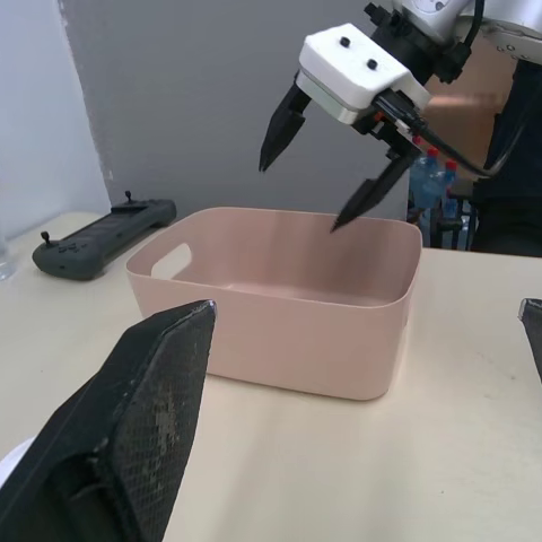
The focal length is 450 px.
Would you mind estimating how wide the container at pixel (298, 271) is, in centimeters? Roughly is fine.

21 centimeters.

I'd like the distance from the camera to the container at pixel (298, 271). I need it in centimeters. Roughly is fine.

47 centimeters.

